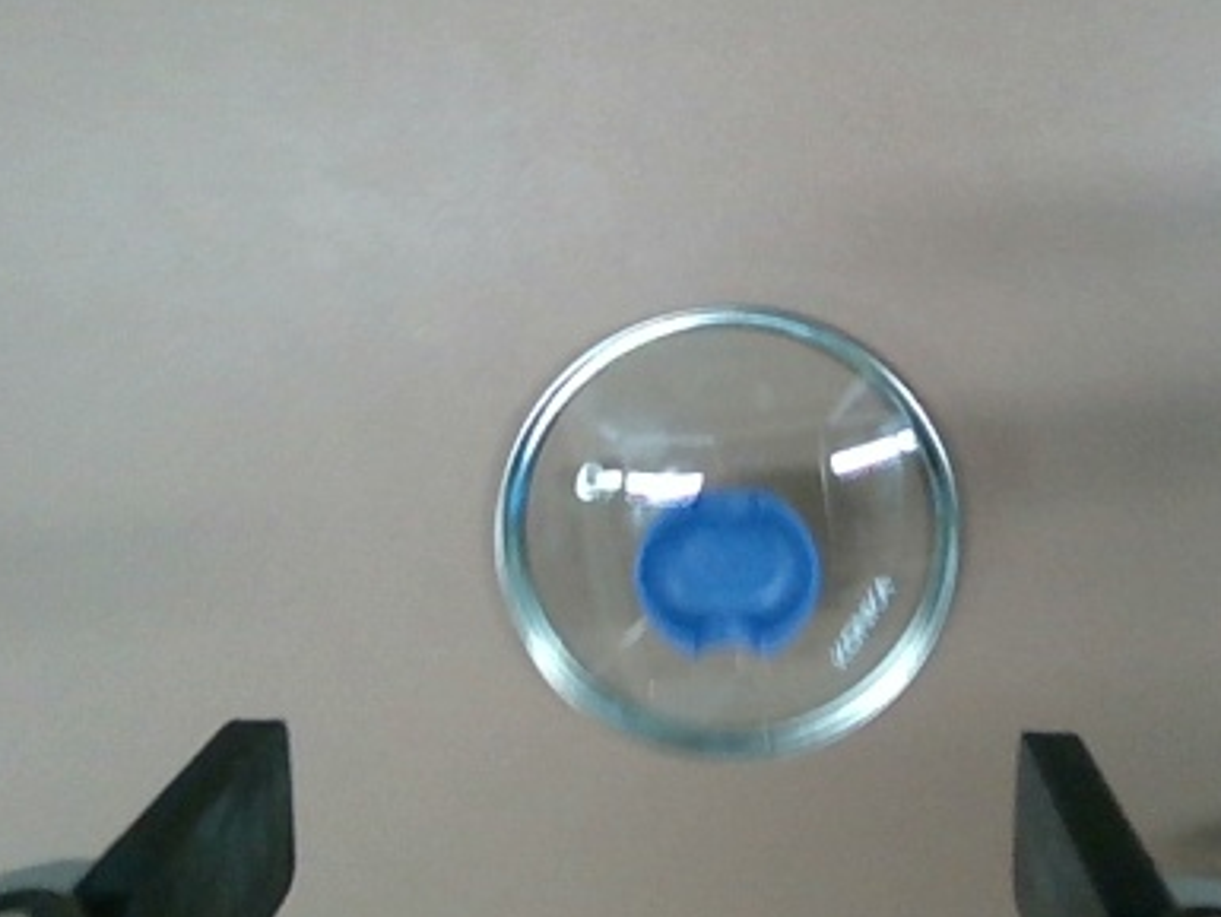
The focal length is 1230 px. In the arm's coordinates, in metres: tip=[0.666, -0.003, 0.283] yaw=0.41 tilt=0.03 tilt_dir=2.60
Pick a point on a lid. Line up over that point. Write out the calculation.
Lid: pixel (727, 506)
Where the gripper would land: (722, 458)
Offset right in the image ≈ 0.004 m
Offset up in the image ≈ -0.007 m
Image right, in the arm's axes = (cos(yaw), sin(yaw)) = (cos(0.41), sin(0.41)) = (0.917, 0.399)
Image up, in the arm's axes = (-sin(yaw), cos(yaw)) = (-0.399, 0.917)
Move = offset right × image right + offset up × image up = 0.004 × (0.917, 0.399) + (-0.007) × (-0.399, 0.917) = (0.006, -0.005) m
Goal = tip + move = (0.666, -0.003) + (0.006, -0.005) = (0.672, -0.008) m
Distance to move = √(0.006² + (-0.005)²) = 0.008 m
Lined up before the move (within 0.02 m)? 0.008 < 0.02, so yes
